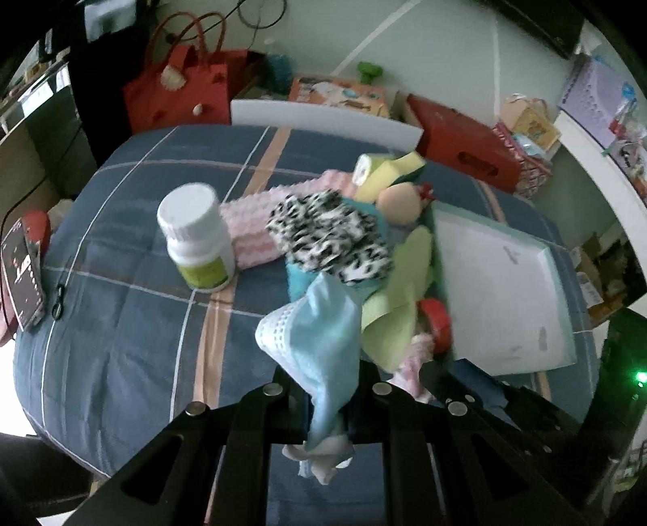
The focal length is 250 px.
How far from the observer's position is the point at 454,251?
0.306m

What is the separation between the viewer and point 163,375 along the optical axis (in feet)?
0.606

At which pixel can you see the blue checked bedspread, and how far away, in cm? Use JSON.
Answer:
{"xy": [121, 324], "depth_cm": 19.6}

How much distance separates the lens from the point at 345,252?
14.2 cm

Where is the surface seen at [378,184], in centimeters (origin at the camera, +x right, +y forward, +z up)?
(6.2, 25.6, 10.3)

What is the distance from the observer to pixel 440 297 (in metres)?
0.249

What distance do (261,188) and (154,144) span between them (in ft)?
0.887

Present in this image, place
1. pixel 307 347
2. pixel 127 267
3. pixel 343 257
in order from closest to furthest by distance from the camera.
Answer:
pixel 307 347, pixel 343 257, pixel 127 267

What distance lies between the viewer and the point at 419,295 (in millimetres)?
243

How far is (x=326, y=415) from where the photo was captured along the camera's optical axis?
72 millimetres

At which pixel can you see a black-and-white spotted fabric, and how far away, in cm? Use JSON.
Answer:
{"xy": [327, 239], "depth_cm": 14.0}

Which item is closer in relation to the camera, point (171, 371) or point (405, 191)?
point (171, 371)

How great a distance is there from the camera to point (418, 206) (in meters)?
0.253

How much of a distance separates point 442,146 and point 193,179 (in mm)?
537

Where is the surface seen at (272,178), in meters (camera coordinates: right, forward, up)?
(-0.069, 0.323, 0.139)

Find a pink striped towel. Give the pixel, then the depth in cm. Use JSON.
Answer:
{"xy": [255, 227], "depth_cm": 26.6}

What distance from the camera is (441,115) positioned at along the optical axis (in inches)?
19.92

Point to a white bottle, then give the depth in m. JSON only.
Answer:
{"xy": [196, 239], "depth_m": 0.170}

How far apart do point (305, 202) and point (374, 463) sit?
22.6 centimetres

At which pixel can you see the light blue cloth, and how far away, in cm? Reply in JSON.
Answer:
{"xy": [320, 336], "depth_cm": 7.7}

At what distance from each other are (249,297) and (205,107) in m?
0.457
